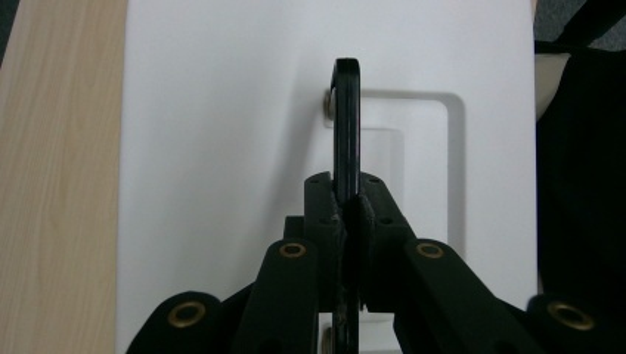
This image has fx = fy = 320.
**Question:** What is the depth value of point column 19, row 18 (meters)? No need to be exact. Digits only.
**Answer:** 0.39

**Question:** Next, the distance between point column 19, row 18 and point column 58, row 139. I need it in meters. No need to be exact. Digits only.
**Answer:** 0.16

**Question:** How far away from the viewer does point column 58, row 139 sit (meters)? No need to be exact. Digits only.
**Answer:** 0.37

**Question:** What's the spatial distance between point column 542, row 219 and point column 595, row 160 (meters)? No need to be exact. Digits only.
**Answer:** 0.08

